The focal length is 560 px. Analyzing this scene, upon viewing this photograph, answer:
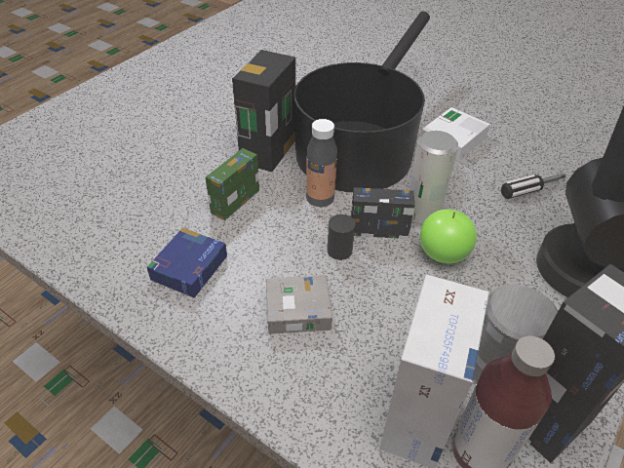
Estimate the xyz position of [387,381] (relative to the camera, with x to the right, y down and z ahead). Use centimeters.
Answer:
(8.6, 16.9, 64.0)

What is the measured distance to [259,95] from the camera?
31.77 inches

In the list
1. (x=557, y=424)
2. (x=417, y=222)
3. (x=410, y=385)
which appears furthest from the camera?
(x=417, y=222)

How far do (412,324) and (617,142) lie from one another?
1.060 feet

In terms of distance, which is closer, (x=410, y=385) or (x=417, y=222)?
(x=410, y=385)

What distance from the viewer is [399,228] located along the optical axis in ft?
2.581

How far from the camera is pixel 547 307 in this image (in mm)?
581

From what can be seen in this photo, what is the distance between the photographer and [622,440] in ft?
4.800

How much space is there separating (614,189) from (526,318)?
0.630 ft

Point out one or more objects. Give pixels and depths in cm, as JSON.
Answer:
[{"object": "can", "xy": [432, 173], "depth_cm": 75.1}, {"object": "box", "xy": [460, 130], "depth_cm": 94.2}]

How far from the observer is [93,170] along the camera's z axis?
898mm

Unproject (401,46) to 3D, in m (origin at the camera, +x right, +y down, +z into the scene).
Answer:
(0.151, -0.317, 0.947)

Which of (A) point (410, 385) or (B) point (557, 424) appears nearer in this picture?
(A) point (410, 385)

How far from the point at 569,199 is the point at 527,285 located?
123mm

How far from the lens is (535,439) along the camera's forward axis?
579 mm

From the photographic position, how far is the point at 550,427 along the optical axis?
553mm

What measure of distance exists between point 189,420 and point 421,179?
1.022m

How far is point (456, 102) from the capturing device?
105.7 centimetres
